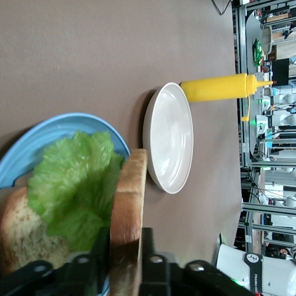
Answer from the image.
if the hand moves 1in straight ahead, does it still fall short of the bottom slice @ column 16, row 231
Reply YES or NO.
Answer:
NO.
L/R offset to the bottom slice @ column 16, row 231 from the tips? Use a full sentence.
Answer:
The horizontal offset in the image from the tool tip to the bottom slice @ column 16, row 231 is 3.3in to the left.
